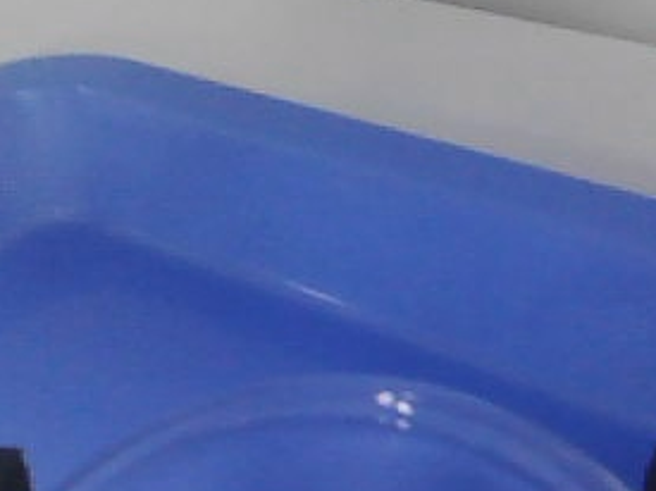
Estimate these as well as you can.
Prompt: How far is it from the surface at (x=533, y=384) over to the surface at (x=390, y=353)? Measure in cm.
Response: 2.8 cm

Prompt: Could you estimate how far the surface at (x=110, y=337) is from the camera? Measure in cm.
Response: 24.3 cm

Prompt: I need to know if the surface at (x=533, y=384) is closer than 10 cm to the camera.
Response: no

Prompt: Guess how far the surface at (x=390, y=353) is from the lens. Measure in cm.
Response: 23.0 cm

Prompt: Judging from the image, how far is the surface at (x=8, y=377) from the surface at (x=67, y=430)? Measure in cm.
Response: 2.1 cm

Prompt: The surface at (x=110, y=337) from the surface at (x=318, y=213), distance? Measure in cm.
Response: 5.1 cm

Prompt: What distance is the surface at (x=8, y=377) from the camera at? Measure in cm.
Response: 23.6 cm

